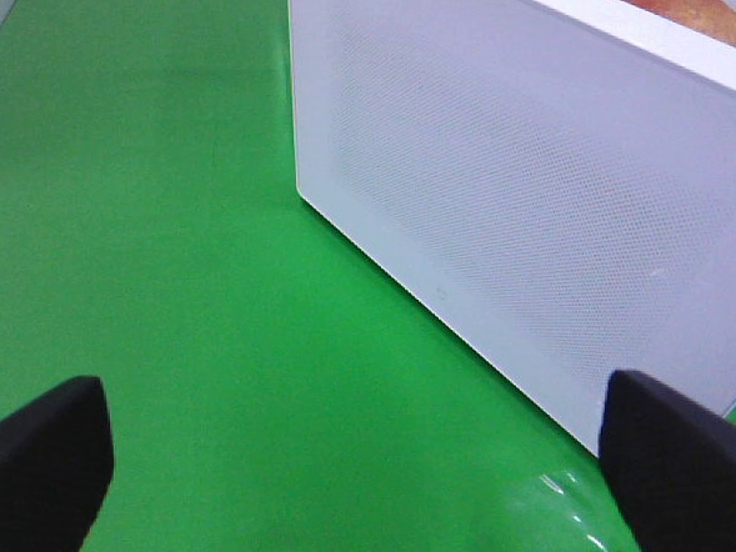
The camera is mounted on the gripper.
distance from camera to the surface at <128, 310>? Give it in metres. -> approximately 0.446 m
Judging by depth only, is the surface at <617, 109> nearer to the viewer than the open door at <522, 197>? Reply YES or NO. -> YES
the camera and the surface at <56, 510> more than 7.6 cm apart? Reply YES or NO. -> YES
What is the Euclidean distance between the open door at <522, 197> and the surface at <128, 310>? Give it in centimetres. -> approximately 29.1 cm
